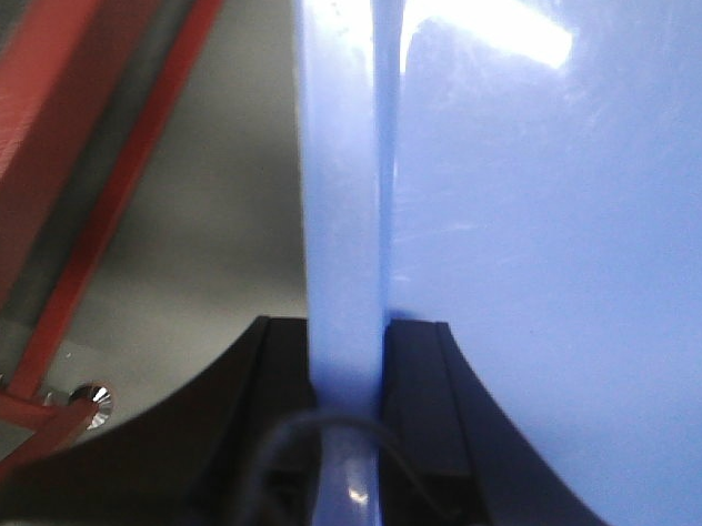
Input: So how far away from us is point (674, 26) in this picture?
Output: I'd say 120 mm.
Input: Next, the distance between point (332, 162) and point (261, 386).
Output: Estimated: 38 mm.
Input: So how far is point (247, 496) from point (553, 145)?
Output: ~102 mm
Input: From the camera, how far is point (261, 386)?
Output: 90 mm.
Input: From the camera's point of view, which is nearer: point (647, 248) or point (332, 162)?
Output: That would be point (332, 162).
Input: What's the depth of point (247, 496) in this frame?
Output: The camera is 73 mm from point (247, 496).
